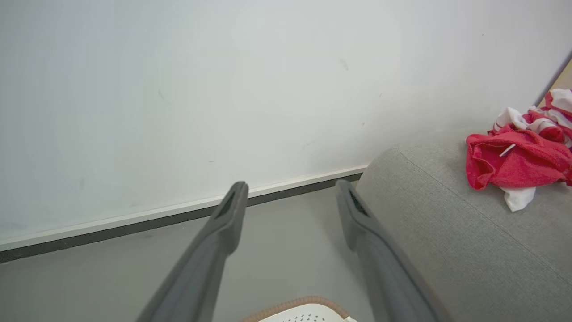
how far away is the surface at (321, 230) from the surface at (109, 81) Answer: 630 millimeters
Distance of the surface at (393, 211) from camera < 200 millimeters? Answer: No
Can you tell how far the surface at (321, 230) is from the camera? Answer: 681 millimeters
Please report the distance between the lens and the surface at (68, 94). Answer: 376 millimeters
Quick one: the surface at (513, 159) or the surface at (316, 52), which is farther out from the camera? Answer: The surface at (316, 52)
What depth does the camera see the surface at (179, 122) at? Answer: 486 millimeters
